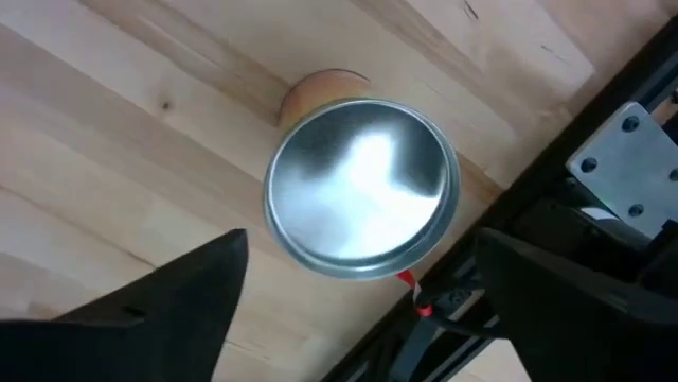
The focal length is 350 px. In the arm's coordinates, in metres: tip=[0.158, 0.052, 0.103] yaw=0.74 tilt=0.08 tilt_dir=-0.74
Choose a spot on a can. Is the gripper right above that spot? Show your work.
Can: at (361, 186)
Where the gripper would land: (363, 214)
Error right in the picture ≈ -0.001 m
Error up in the picture ≈ 0.011 m
Picture right, in the arm's axes = (cos(yaw), sin(yaw)) = (cos(0.74), sin(0.74)) = (0.738, 0.674)
Picture up, in the arm's axes = (-sin(yaw), cos(yaw)) = (-0.674, 0.738)
Move = error right × picture right + error up × picture up = -0.001 × (0.738, 0.674) + 0.011 × (-0.674, 0.738) = (-0.008, 0.007) m
Target = tip + move = (0.158, 0.052) + (-0.008, 0.007) = (0.150, 0.059) m
Length of the move = √((-0.008)² + 0.007²) = 0.011 m
Lined up (within 0.02 m)? 0.011 < 0.02, so yes
